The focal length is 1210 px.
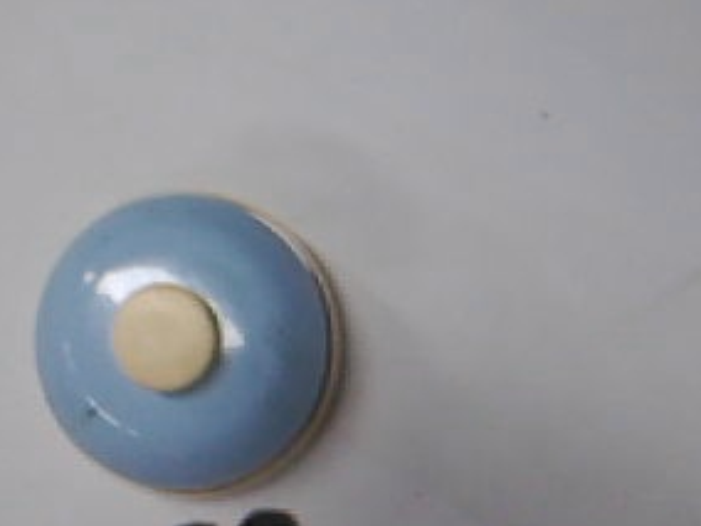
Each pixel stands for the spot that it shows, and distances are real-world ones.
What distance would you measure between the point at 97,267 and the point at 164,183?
42 millimetres

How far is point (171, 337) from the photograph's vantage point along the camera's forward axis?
220mm

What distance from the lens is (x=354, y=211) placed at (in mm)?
266

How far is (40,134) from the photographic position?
268 millimetres

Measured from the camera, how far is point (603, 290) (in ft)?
0.865

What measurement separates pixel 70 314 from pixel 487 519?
0.097 meters

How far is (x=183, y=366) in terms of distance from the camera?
22.0 centimetres

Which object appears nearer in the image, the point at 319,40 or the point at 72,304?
the point at 72,304

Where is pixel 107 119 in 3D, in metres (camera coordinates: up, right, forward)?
(0.032, -0.054, 0.268)

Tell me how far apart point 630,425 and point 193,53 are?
4.85 inches

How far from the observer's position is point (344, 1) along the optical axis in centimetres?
27.1

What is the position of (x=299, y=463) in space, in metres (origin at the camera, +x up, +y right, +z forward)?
(-0.043, -0.011, 0.259)

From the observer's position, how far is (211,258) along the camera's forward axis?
9.02 inches

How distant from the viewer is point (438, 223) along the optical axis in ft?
0.870

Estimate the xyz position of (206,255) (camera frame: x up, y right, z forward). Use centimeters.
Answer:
(0.1, -2.7, 22.9)

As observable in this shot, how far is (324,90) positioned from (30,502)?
0.111 meters

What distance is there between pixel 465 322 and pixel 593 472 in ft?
0.133

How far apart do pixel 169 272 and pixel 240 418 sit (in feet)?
0.102

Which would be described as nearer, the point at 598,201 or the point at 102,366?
the point at 102,366

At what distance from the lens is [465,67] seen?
0.269 meters

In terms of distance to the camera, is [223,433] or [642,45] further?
[642,45]
